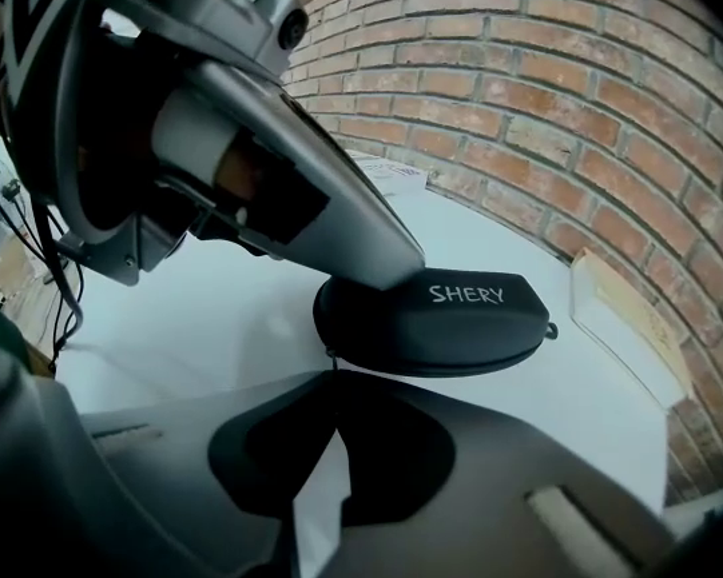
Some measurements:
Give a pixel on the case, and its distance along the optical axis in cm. (447, 321), 11cm
